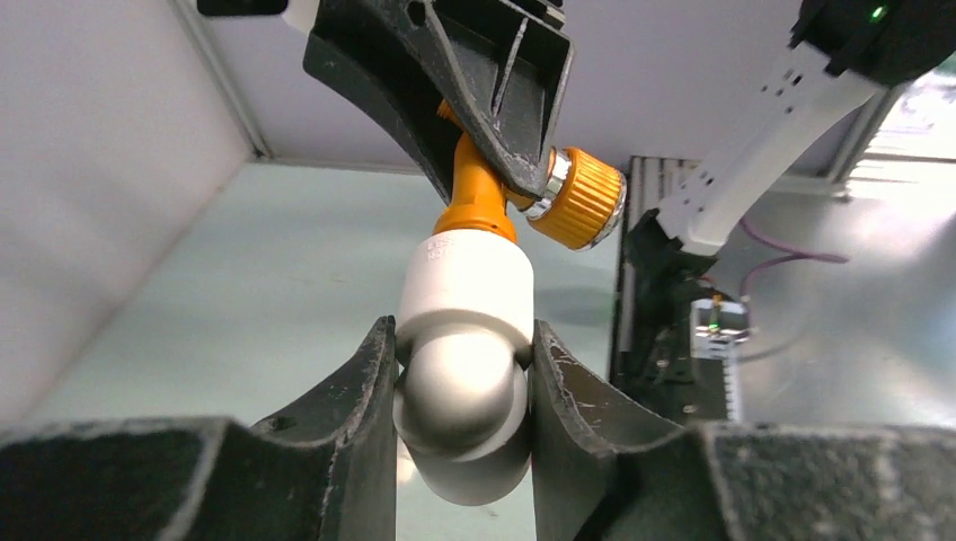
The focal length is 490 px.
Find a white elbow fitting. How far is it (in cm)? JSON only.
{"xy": [466, 310], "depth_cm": 11.7}
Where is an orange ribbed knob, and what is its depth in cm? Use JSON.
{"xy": [578, 220], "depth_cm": 19.7}
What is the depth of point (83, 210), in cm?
65.7
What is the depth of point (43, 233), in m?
0.614
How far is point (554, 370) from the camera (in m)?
0.101
